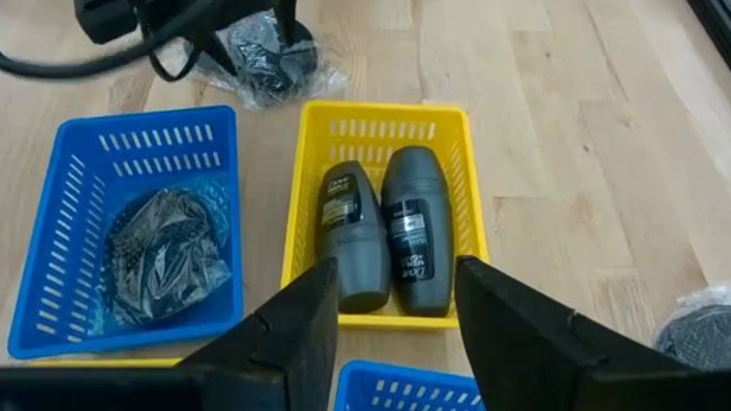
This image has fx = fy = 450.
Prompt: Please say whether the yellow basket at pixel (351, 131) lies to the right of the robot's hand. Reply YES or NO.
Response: NO

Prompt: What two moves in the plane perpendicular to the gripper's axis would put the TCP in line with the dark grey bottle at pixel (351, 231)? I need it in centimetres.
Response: left: 1 centimeter / down: 6 centimeters

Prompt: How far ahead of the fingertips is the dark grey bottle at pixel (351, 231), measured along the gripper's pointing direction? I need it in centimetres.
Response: 15 centimeters

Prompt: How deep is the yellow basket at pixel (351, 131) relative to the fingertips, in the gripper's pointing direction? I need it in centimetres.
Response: 22 centimeters

